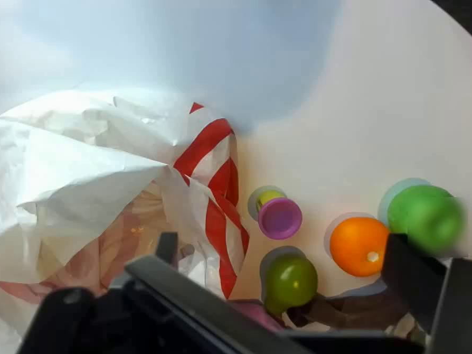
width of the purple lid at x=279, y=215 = 5.1 centimeters
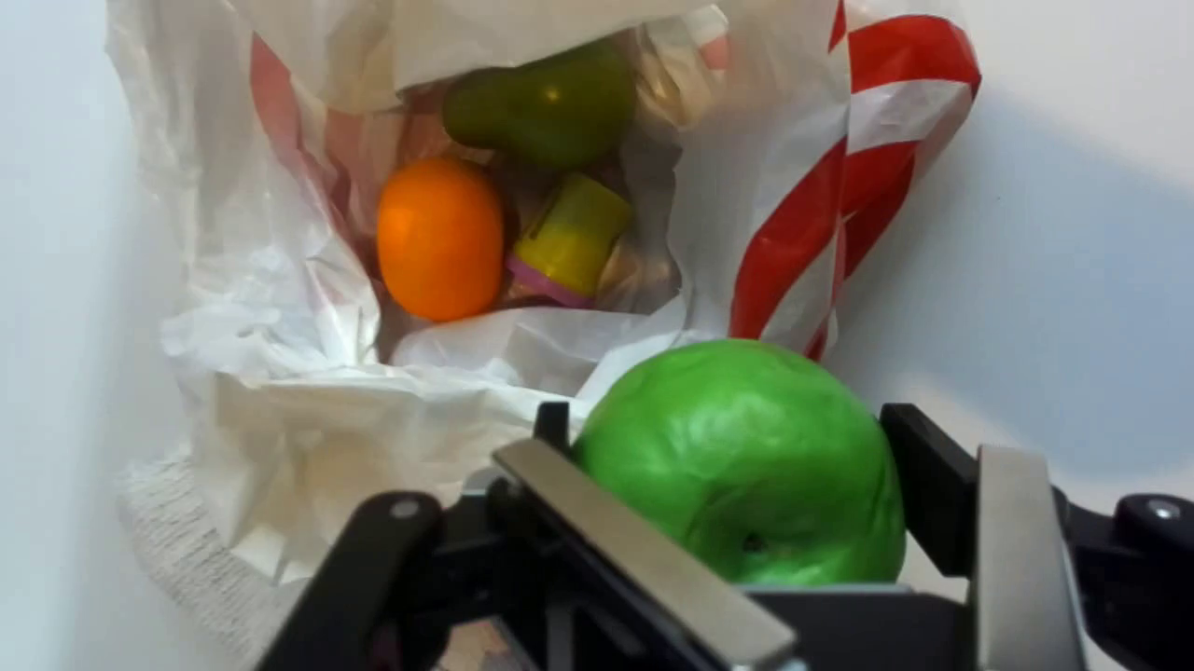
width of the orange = 6.0 centimeters
